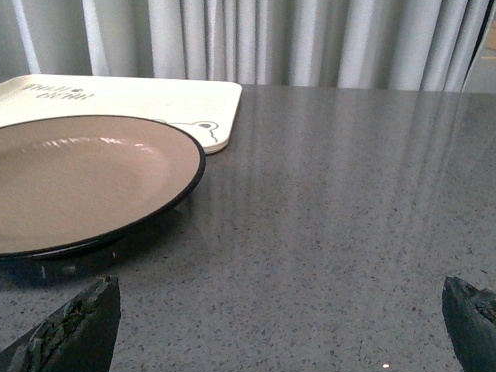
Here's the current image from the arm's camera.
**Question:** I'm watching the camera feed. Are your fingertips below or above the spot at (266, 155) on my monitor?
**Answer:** below

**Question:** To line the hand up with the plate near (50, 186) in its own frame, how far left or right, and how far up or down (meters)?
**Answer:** 0.169 m to the left, 0.088 m down

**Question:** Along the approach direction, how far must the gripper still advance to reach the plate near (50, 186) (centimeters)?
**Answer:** approximately 21.8 cm

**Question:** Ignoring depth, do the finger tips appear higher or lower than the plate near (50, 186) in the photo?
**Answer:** lower

